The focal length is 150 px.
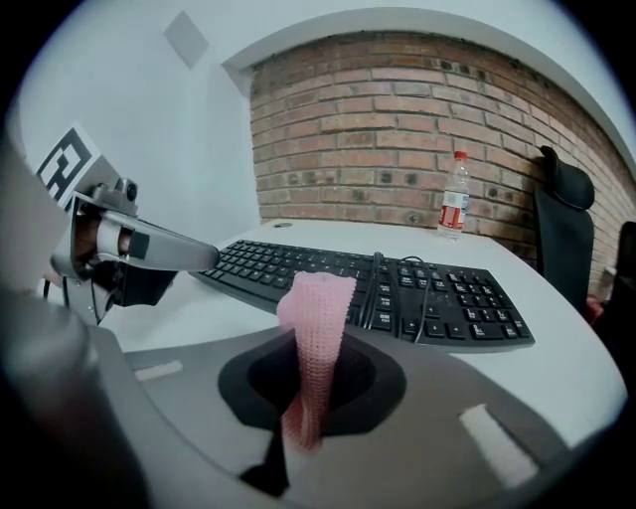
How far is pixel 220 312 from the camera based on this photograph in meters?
0.153

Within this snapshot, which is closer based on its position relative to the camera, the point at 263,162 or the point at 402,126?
the point at 402,126

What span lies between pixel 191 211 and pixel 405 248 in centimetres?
61.6

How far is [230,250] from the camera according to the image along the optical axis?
0.254 meters

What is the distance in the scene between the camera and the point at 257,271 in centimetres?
18.9

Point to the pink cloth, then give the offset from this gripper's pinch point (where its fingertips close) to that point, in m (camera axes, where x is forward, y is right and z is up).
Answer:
(316, 348), offset (-0.037, 0.006, 0.001)

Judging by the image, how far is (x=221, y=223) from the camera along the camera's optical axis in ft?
1.638

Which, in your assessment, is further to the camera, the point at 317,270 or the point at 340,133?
the point at 340,133

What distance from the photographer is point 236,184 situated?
1.718 feet

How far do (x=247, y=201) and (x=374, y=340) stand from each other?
66.6 cm

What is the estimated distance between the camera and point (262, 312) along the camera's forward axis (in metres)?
0.154

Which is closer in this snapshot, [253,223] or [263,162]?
[263,162]

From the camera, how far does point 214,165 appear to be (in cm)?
42.7

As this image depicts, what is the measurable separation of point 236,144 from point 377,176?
0.539 meters

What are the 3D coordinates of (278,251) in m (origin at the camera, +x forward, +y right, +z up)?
(0.240, -0.063, -0.004)

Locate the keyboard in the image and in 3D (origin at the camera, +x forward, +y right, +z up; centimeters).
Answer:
[368, 287], at (14.2, 5.0, -3.9)

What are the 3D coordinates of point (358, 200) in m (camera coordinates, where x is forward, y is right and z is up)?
(0.476, 0.134, 0.160)

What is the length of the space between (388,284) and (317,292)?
10.5 cm

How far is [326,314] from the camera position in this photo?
7.1 cm
